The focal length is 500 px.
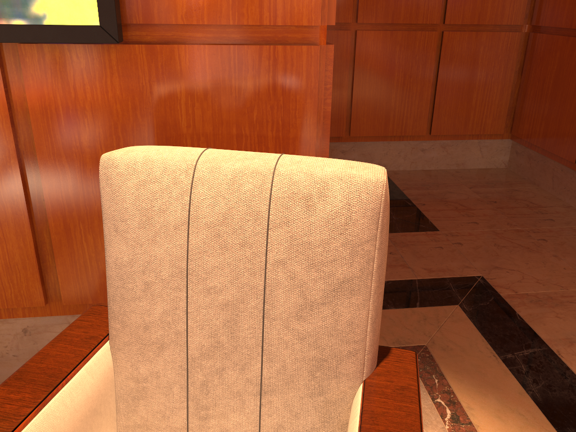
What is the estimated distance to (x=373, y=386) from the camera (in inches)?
35.9

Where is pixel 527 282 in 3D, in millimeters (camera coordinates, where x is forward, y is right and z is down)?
(2371, 1138, 412)

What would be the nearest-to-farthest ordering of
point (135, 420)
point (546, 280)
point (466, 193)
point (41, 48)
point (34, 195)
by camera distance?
point (135, 420) → point (41, 48) → point (34, 195) → point (546, 280) → point (466, 193)

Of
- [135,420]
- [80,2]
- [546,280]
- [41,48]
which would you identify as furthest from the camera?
[546,280]

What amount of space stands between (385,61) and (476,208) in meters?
1.20

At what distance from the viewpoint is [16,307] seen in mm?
1497

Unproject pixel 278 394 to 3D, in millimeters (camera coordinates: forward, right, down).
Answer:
(928, -18, 370)

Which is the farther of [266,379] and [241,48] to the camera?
[241,48]

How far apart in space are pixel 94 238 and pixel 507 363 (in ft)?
4.94

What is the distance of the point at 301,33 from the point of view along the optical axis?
1311 mm

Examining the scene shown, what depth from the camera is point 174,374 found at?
3.16ft

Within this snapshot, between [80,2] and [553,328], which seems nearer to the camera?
[80,2]

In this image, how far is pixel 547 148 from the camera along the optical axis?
11.3 feet

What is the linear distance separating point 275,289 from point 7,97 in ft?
2.94

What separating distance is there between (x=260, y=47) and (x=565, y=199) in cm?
285

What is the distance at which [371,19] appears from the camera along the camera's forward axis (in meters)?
3.42

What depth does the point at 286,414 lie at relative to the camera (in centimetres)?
93

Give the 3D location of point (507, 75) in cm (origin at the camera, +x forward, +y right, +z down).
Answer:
(369, 163, -89)

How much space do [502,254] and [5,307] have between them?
2284mm

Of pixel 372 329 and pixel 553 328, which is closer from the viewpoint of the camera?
pixel 372 329

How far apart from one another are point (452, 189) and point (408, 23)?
120 centimetres

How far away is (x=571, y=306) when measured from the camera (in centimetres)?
219

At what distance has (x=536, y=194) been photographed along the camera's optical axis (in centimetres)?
347
